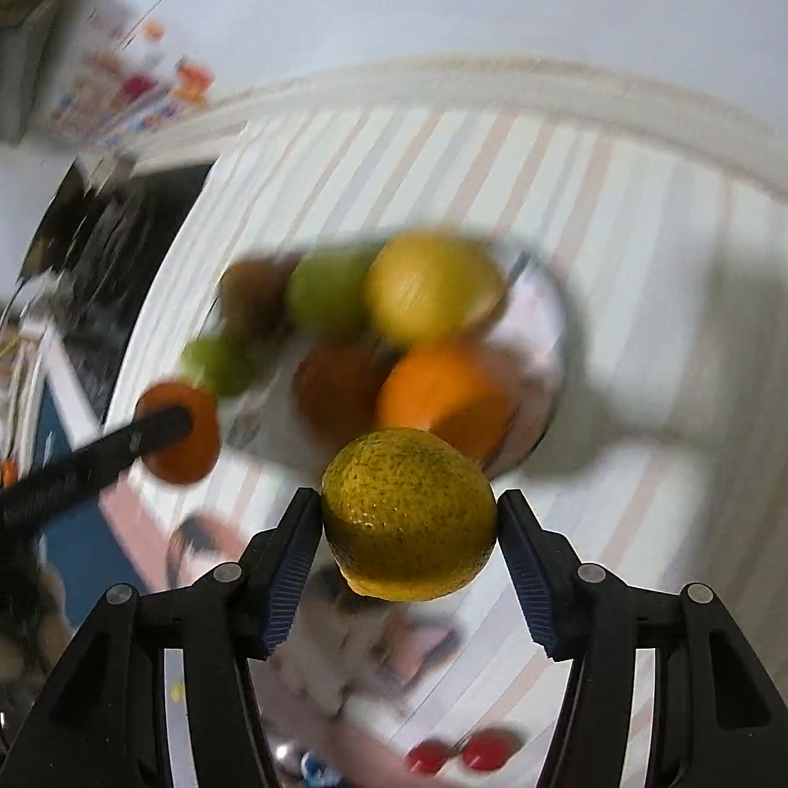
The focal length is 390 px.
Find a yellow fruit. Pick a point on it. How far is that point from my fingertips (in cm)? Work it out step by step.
Where the fingertips would meet: pixel (411, 504), depth ≈ 12.9 cm
Yellow fruit: pixel (408, 507), depth ≈ 9.3 cm
Ahead = object depth - fingertip depth = 9.3 - 12.9 = -3.6 cm
Right of the fingertips ≈ -0.1 cm
Down from the fingertips ≈ -0.9 cm
Total distance = sqrt(ahead^2 + right^2 + down^2) = sqrt((-3.6)^2 + (-0.1)^2 + (-0.9)^2) = 3.7 cm
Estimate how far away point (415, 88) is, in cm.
25.9
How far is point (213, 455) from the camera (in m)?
0.177
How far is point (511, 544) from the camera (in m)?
0.096
